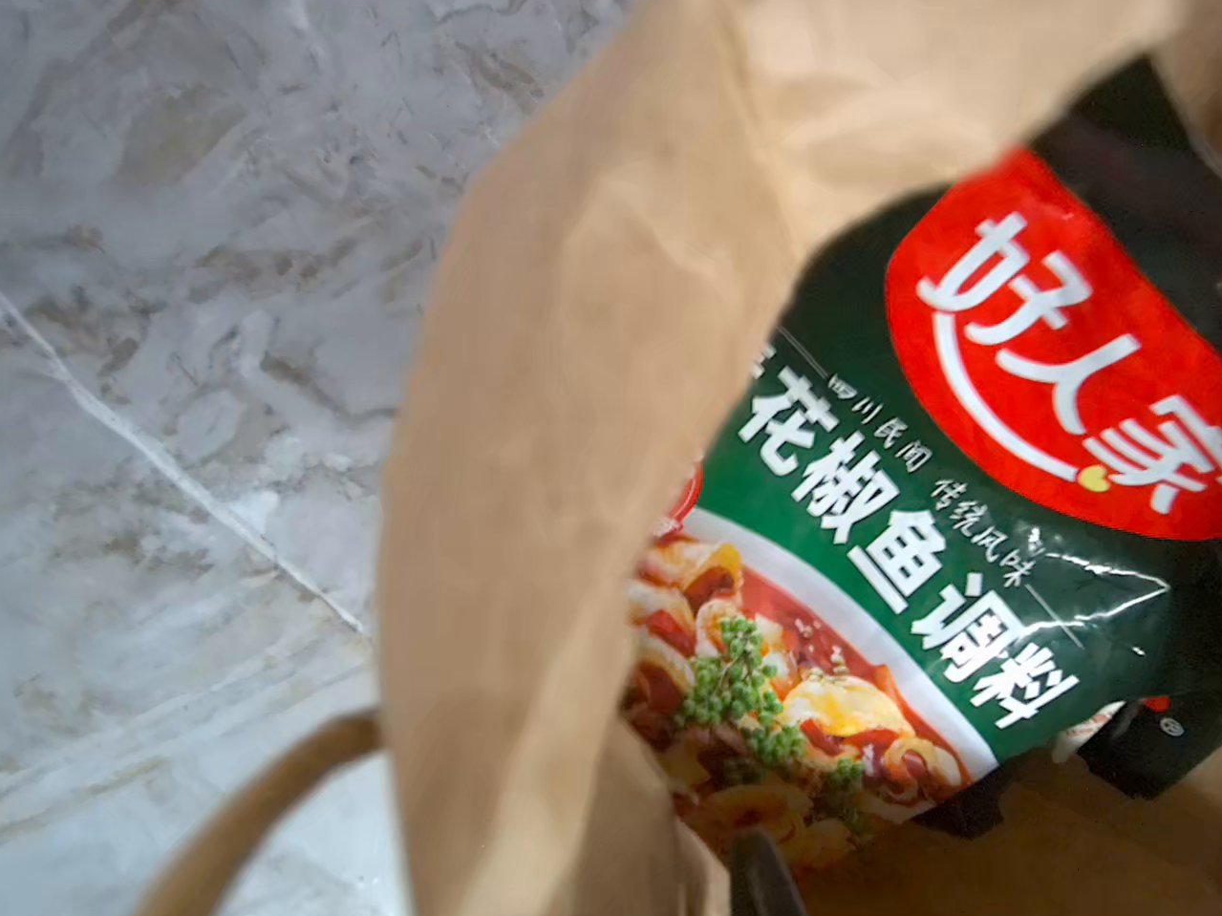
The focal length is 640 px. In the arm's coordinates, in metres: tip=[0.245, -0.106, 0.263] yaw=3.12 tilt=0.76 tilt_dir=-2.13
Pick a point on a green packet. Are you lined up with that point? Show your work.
Green packet: at (941, 519)
Where the gripper would land if it went straight down: (705, 861)
Offset right in the image ≈ 0.077 m
Offset up in the image ≈ 0.055 m
Image right, in the arm's axes = (cos(yaw), sin(yaw)) = (cos(3.12), sin(3.12)) = (-1.000, 0.022)
Image up, in the arm's axes = (-sin(yaw), cos(yaw)) = (-0.022, -1.000)
Move = offset right * image right + offset up * image up = 0.077 * (-1.000, 0.022) + 0.055 * (-0.022, -1.000) = (-0.078, -0.053) m
New position = tip + move = (0.245, -0.106) + (-0.078, -0.053) = (0.167, -0.159) m
Length of the move = sqrt((-0.078)^2 + (-0.053)^2) = 0.094 m
Lined up (within 0.02 m)? 0.094 >= 0.02, so no
